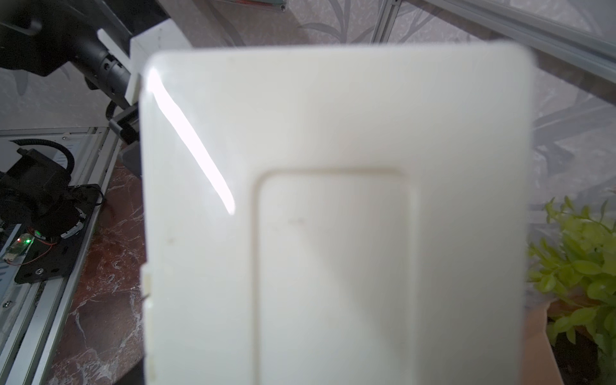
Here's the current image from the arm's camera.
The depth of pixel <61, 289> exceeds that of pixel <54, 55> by 170 mm.
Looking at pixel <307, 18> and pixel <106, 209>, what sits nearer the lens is pixel <106, 209>.
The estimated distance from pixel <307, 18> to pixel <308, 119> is 663 mm.
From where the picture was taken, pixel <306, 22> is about 569 mm away.
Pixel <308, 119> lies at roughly 45 mm from the camera.
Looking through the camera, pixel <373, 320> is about 51 mm away.
